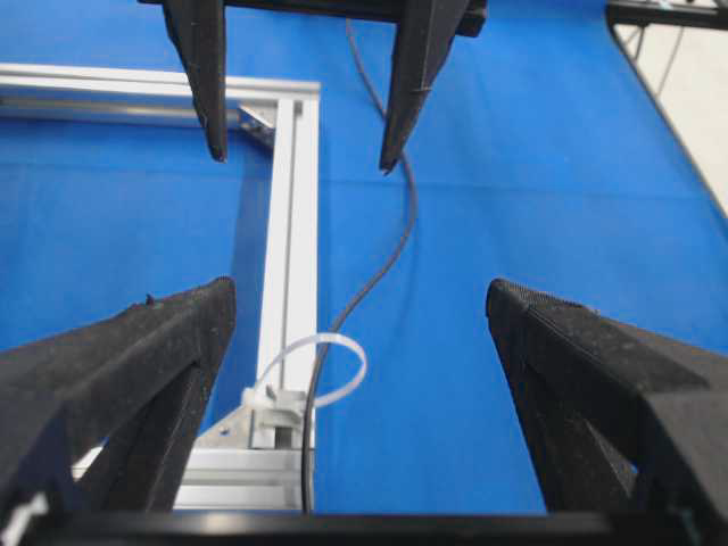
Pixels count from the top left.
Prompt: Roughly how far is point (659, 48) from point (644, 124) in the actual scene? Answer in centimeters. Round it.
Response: My estimate is 17 cm.

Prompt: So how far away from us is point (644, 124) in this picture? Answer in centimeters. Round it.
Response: About 63 cm from the camera.

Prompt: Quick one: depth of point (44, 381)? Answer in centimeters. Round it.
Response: Looks like 8 cm.

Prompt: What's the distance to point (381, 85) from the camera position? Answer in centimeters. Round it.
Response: 64 cm from the camera.

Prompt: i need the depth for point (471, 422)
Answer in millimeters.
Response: Roughly 384 mm from the viewpoint.

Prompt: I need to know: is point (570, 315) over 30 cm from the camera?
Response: No

